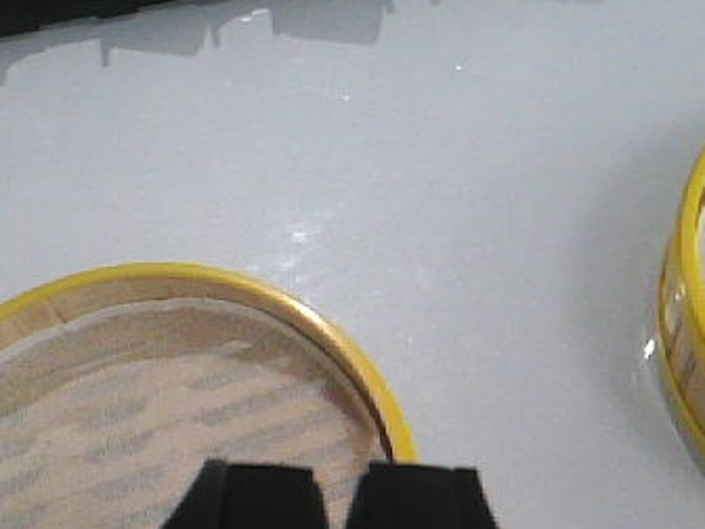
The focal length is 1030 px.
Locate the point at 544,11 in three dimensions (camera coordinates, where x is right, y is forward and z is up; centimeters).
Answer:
(10.2, 55.5, 13.4)

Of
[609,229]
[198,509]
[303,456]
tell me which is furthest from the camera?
[609,229]

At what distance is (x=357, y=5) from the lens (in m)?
0.57

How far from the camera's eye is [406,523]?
0.10 metres

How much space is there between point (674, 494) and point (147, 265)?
23.2 centimetres

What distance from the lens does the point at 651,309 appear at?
0.45m

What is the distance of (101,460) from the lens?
41.9 centimetres

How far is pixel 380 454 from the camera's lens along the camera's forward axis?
0.40 m

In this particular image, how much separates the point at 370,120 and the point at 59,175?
0.16m

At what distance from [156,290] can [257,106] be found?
14.9cm

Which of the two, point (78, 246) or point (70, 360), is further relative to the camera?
point (78, 246)

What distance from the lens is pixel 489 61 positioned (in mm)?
541

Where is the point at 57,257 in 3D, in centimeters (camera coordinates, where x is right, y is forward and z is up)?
(-14.5, 50.6, 0.4)

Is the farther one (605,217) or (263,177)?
(263,177)

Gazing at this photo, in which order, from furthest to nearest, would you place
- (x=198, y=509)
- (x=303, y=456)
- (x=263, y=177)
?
(x=263, y=177) > (x=303, y=456) > (x=198, y=509)

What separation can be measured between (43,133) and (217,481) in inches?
18.76

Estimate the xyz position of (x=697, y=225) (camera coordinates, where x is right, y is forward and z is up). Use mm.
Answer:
(136, 409, 15)

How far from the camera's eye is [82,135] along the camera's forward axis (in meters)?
0.55

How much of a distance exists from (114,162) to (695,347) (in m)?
0.30

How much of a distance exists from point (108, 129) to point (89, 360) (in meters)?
0.15

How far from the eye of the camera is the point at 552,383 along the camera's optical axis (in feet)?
1.45

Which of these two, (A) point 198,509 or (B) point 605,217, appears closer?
(A) point 198,509

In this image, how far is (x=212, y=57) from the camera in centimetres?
56.5
